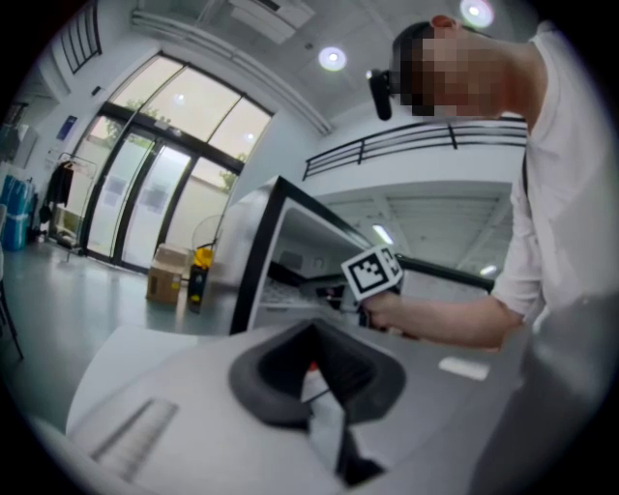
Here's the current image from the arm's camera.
(1) Distance of the surface at (237, 294) relative to the surface at (356, 148)? Measure in m.
Solution: 3.08 m.
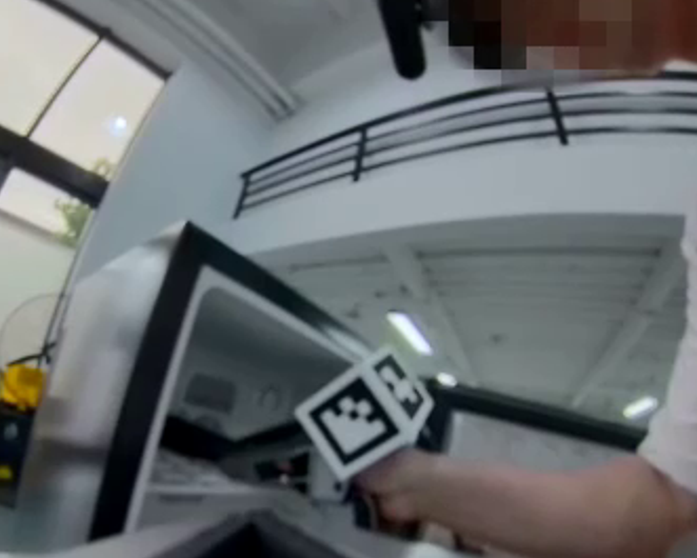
(2) Distance of the surface at (308, 424) relative to the surface at (533, 331)? Measure in m.
Solution: 3.91 m.
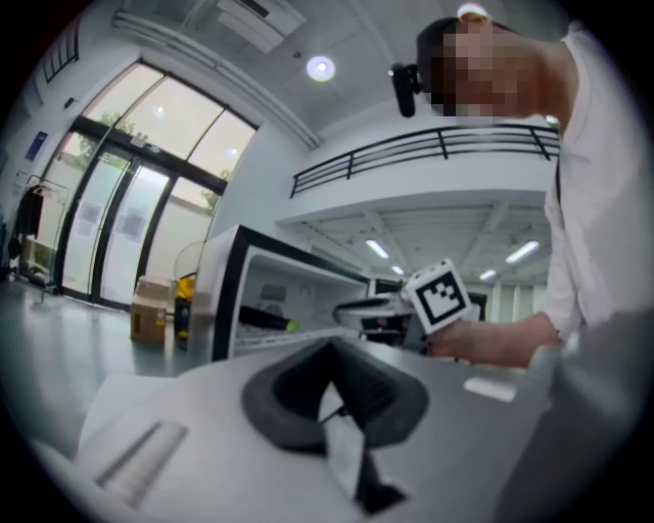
(3) Distance of the surface at (384, 138) relative to the surface at (417, 241)? Measure in m.
Solution: 2.30 m.
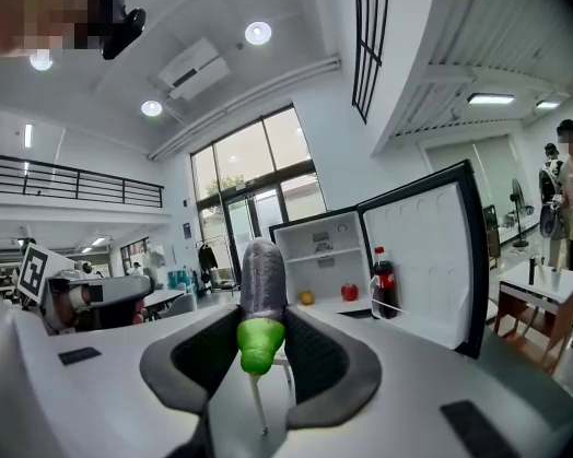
(4) Distance of the surface at (191, 207) relative to the surface at (373, 97)? Measure in m.
Solution: 4.97 m.
